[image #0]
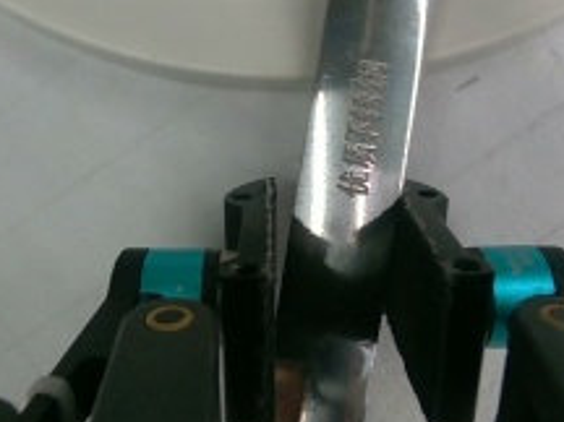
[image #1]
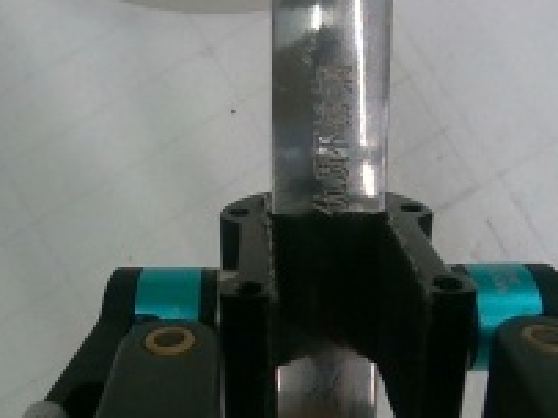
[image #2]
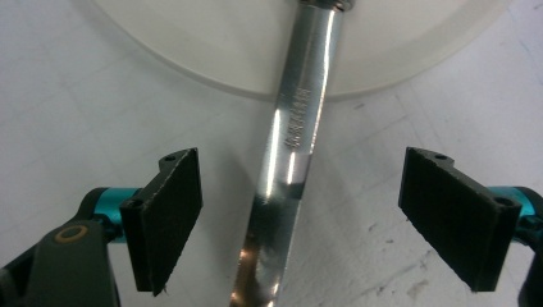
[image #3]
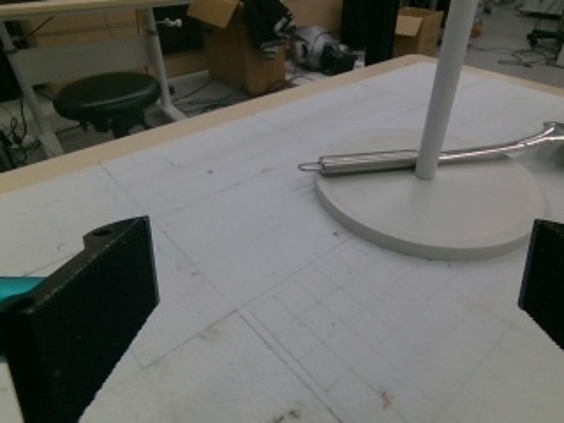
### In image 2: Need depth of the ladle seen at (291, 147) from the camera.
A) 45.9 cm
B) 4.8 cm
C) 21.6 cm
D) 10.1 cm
D

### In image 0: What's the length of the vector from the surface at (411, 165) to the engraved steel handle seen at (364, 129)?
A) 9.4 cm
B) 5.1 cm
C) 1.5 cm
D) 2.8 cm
D

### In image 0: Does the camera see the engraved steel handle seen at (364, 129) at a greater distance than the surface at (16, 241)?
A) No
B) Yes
A

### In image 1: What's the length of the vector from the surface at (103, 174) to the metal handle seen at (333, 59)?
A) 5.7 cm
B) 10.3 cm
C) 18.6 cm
B

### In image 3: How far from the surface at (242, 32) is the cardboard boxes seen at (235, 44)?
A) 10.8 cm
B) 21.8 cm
A

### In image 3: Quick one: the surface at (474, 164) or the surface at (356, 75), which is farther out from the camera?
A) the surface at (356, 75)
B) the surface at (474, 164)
A

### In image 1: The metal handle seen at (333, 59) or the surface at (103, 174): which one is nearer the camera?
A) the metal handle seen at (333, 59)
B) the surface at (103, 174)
A

